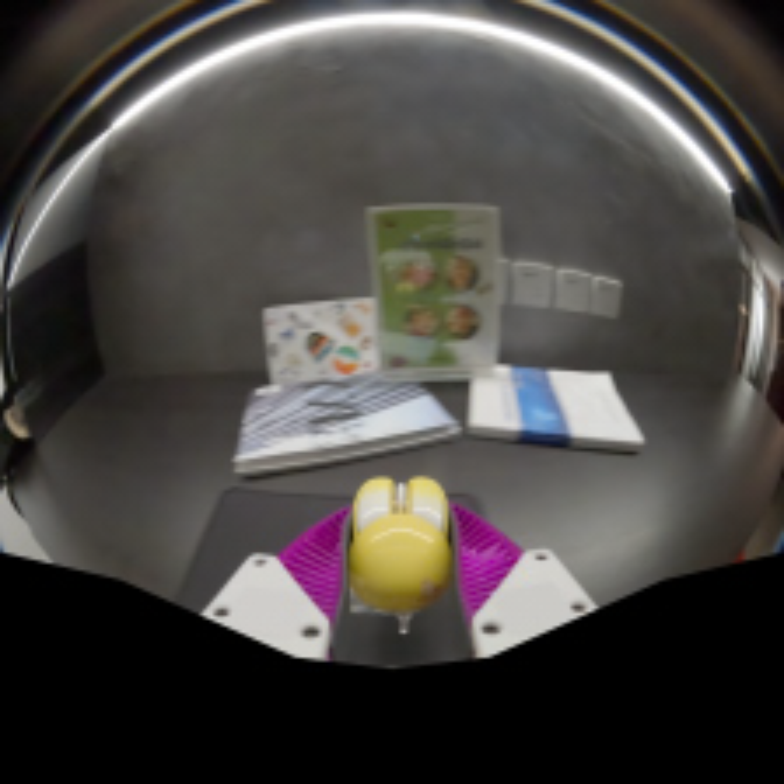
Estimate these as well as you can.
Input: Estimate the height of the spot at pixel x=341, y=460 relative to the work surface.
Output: It's 0 mm up.
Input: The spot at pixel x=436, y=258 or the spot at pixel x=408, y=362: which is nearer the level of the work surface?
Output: It's the spot at pixel x=408, y=362.
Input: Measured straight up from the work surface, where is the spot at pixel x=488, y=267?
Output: Its height is 222 mm.
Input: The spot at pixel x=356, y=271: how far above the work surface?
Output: It's 202 mm up.
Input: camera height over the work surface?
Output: The camera is at 260 mm.
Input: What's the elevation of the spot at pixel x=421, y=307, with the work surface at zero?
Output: Its height is 146 mm.
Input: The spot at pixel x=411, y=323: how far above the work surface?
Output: It's 118 mm up.
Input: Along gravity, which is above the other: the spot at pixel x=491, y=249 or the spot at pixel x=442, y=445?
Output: It's the spot at pixel x=491, y=249.
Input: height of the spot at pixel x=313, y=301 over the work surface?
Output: It's 145 mm up.
